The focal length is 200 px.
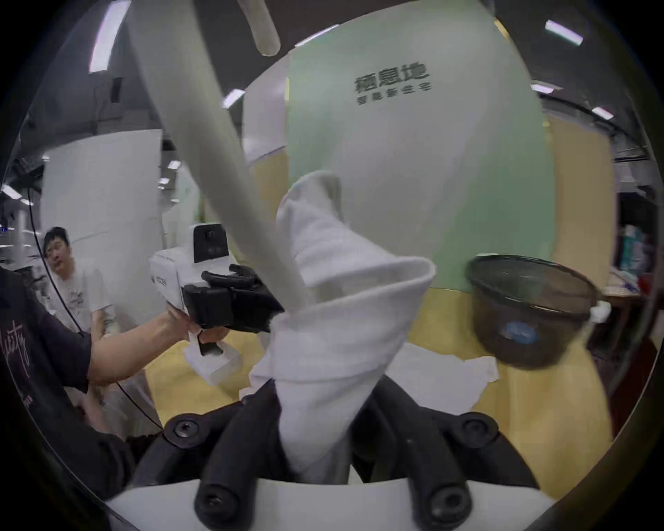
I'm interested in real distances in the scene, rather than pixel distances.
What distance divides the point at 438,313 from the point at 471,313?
10.1 centimetres

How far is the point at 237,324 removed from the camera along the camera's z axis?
0.153 m

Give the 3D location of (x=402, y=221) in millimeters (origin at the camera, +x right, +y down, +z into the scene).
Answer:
(256, -160, 669)

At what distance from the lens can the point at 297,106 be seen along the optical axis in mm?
786

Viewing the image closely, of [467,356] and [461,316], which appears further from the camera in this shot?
[461,316]

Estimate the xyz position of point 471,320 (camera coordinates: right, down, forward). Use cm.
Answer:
(36.4, 14.3, 41.4)

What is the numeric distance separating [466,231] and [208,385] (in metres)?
0.807

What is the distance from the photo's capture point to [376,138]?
0.633 metres

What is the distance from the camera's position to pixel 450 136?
48.2cm

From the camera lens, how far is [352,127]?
671mm

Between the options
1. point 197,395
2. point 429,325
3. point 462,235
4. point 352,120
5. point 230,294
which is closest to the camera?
point 230,294

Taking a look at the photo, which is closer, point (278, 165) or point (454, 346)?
point (454, 346)

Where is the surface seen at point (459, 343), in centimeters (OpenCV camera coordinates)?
(27.8, 17.0, 34.9)

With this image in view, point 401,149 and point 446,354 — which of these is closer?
point 446,354

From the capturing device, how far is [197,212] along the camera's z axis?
179.5 centimetres

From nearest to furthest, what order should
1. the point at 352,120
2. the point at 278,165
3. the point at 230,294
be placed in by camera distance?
the point at 230,294, the point at 352,120, the point at 278,165

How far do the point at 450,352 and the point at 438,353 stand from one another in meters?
0.027

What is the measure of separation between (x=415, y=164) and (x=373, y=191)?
189mm

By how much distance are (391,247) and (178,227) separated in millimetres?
3120

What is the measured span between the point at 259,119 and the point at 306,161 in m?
0.584

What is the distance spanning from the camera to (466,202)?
0.521 meters

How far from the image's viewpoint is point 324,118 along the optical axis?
728mm

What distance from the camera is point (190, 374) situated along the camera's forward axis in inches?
12.03
